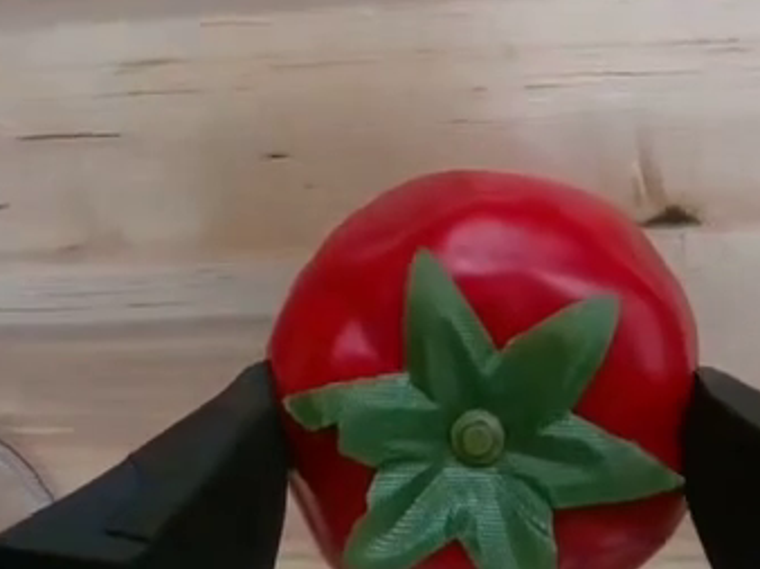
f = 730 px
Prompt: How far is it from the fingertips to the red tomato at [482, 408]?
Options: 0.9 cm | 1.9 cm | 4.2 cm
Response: 1.9 cm

